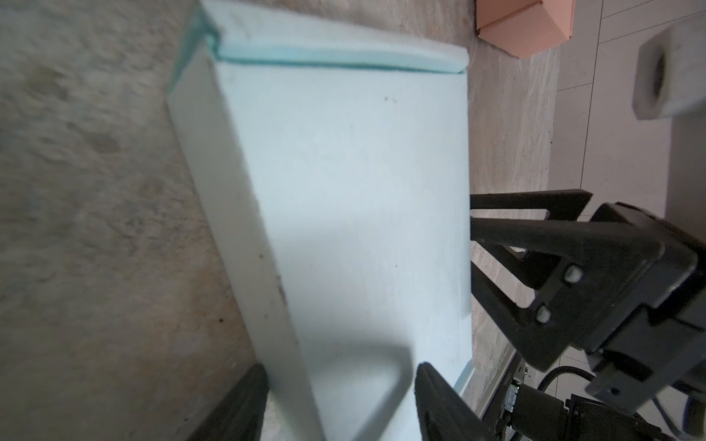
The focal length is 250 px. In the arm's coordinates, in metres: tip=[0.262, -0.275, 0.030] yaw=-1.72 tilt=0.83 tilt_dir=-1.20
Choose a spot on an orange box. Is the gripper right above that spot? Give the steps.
Orange box: pixel (526, 26)
Where the gripper would land: (338, 377)
Offset right in the picture ≈ 0.194 m
Offset up in the picture ≈ 0.196 m
Picture right, in the arm's axes = (cos(yaw), sin(yaw)) = (cos(-1.72), sin(-1.72)) = (-0.149, -0.989)
Picture up, in the arm's axes = (-sin(yaw), cos(yaw)) = (0.989, -0.149)
Move = offset right · picture right + offset up · picture up = 0.194 · (-0.149, -0.989) + 0.196 · (0.989, -0.149) = (0.165, -0.221) m
Goal = tip + move = (0.262, -0.275) + (0.165, -0.221) = (0.427, -0.496) m
Distance to move = √(0.165² + (-0.221)²) = 0.276 m
Lined up (within 0.02 m)? 0.276 ≥ 0.02, so no
